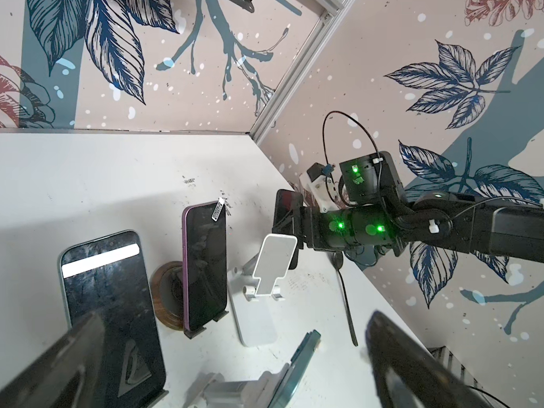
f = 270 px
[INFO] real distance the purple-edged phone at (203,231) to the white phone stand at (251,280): 5.5 inches
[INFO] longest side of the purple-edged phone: 5.7 inches
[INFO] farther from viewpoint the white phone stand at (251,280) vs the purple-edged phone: The white phone stand
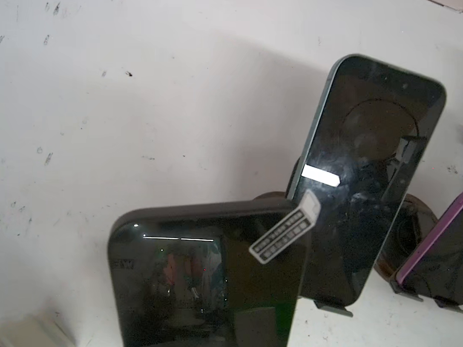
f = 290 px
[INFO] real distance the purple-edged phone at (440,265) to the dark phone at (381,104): 5.8 inches
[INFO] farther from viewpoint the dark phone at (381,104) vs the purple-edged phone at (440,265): The purple-edged phone
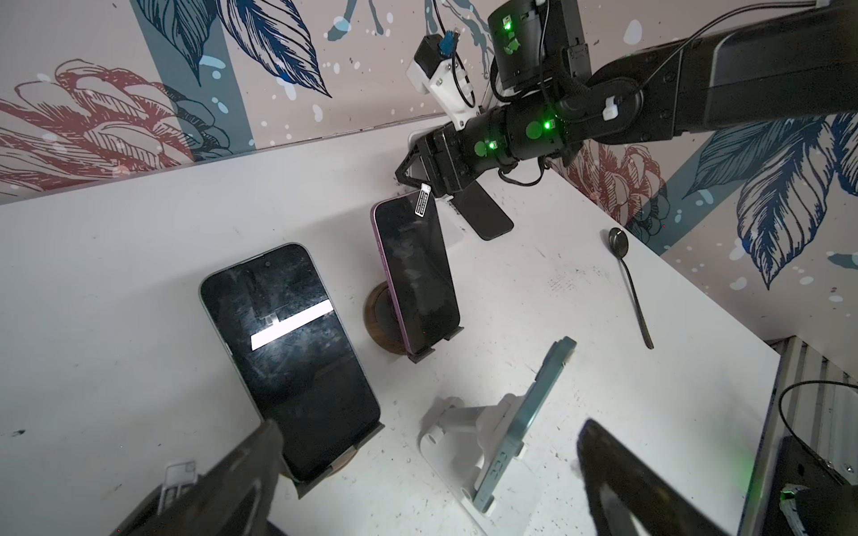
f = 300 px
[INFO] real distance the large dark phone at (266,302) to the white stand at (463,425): 6.9 inches
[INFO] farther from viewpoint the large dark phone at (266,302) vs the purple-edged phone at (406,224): The purple-edged phone
